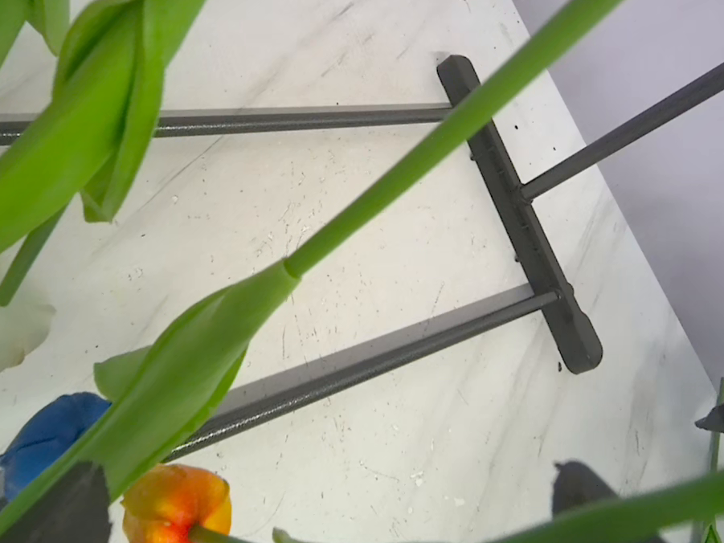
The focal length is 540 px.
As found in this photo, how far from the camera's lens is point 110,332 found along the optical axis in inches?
12.38

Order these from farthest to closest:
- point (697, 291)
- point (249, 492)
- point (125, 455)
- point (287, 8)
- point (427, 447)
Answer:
point (697, 291) > point (287, 8) > point (427, 447) > point (249, 492) > point (125, 455)

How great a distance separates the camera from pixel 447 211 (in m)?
0.505

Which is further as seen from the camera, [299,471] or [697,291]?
[697,291]

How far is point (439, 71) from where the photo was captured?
0.564 m

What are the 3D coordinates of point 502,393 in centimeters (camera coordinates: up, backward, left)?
(-9.0, -47.1, -11.4)

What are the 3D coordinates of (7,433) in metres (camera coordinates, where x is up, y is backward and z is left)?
(-0.074, -0.276, 0.178)

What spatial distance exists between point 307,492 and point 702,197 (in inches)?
22.76

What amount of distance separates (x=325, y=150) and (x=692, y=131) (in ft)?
1.568

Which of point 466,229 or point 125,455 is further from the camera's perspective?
point 466,229

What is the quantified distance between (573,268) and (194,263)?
40.3cm

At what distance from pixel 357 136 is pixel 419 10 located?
211mm

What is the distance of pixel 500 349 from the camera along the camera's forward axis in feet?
1.594

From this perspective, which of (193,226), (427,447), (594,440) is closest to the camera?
(193,226)

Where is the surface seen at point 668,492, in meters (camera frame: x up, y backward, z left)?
(-0.029, -0.086, -0.044)

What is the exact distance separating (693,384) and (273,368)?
50.1 cm

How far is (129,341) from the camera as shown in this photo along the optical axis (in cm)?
31.9

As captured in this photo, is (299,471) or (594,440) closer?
(299,471)

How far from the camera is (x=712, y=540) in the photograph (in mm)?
536

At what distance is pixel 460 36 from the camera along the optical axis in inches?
24.13

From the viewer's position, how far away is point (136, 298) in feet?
1.074

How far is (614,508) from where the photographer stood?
87 mm

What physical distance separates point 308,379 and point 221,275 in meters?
0.088
